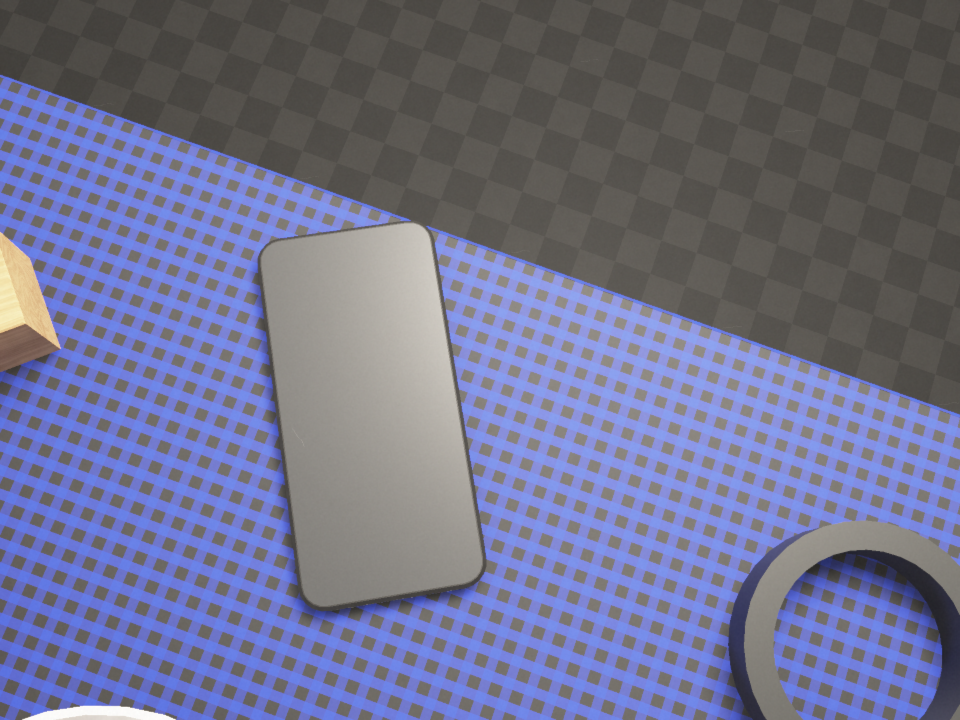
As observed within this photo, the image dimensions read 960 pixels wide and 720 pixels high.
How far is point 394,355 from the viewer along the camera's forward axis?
1.532 ft

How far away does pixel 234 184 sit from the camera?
49.0cm

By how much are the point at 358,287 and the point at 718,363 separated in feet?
0.512

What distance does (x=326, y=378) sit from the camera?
1.521ft

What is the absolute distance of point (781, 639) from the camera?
45.5 cm

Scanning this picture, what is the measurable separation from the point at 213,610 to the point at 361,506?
72mm

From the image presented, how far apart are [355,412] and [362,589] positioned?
0.233ft

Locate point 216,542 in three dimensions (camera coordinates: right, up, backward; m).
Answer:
(-0.106, -0.074, -0.455)

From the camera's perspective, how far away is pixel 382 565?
447 mm

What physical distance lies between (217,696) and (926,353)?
1.214 meters

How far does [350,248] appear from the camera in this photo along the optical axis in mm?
477

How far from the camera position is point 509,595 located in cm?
45.4

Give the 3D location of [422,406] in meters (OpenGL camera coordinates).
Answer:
(-0.024, -0.019, -0.462)

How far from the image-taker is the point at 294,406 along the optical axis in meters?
0.460

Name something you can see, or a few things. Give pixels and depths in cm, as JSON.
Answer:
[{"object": "phone", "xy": [369, 416], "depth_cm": 46.1}]

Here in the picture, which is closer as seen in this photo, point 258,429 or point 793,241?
point 258,429

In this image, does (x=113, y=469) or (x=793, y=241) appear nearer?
(x=113, y=469)
